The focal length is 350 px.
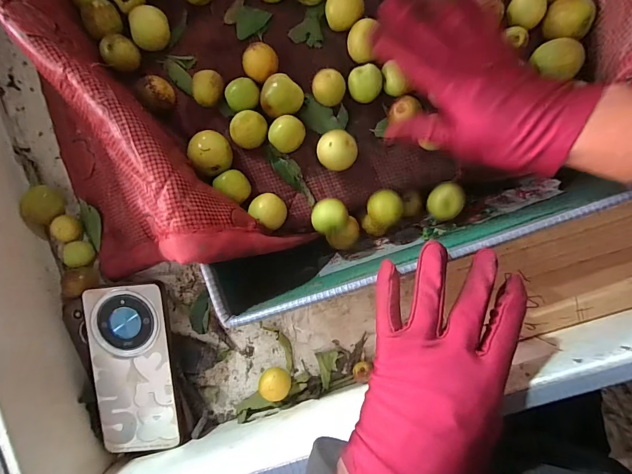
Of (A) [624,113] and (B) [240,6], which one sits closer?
(A) [624,113]

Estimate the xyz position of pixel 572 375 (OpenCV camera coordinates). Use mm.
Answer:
(186, 101, 254)

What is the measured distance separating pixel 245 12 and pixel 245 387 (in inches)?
15.15

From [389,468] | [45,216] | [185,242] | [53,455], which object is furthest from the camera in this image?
[45,216]

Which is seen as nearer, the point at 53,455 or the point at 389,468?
the point at 389,468

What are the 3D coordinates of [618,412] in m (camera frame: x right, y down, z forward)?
(0.585, 0.339, 0.676)

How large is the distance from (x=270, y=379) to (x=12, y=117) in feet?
1.281

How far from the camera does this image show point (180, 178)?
281mm

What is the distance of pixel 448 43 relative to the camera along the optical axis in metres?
0.280

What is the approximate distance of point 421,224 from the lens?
384 millimetres

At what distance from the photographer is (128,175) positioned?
295mm

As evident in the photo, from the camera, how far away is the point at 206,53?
0.354 m

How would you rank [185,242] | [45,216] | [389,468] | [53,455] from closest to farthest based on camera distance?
[389,468]
[185,242]
[53,455]
[45,216]

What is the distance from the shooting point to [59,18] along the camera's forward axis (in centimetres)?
29.8

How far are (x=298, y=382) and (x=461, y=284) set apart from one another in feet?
0.657

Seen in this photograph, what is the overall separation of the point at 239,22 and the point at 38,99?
0.229 m

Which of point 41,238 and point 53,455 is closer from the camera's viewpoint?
point 53,455

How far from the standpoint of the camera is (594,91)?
0.237m

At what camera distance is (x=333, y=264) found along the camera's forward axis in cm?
36.8

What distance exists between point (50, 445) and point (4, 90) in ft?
1.185

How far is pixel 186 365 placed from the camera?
1.200 feet

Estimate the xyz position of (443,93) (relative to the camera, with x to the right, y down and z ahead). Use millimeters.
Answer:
(102, -114, 278)

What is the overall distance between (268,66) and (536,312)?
340 mm
